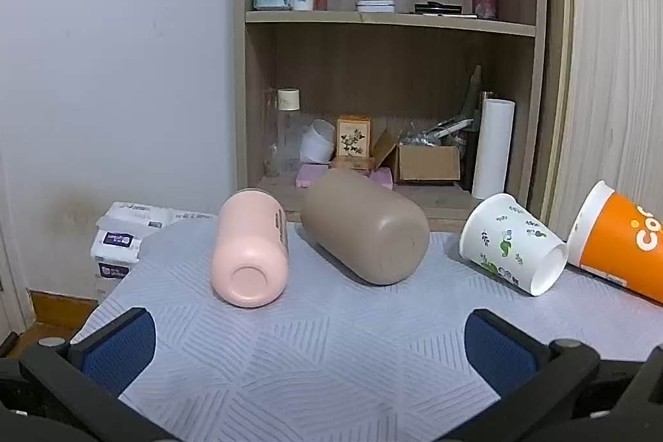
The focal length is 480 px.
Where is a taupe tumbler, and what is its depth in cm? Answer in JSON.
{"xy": [367, 227], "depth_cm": 37.5}
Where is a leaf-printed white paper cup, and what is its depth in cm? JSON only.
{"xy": [512, 244], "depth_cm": 37.5}
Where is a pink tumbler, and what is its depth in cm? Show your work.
Position in the image: (247, 247)
Edge pixels: (213, 248), (288, 248)
Size in pixels = 288 - 213 = 75 px
Real size ≈ 5.6 cm
Depth = focal length * real size / size in pixels = 480 * 5.6 / 75 = 35.8 cm
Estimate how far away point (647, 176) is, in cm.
65.1
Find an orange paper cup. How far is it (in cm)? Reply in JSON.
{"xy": [635, 246], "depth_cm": 35.0}
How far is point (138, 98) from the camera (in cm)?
114.6
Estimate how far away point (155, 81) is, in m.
1.126
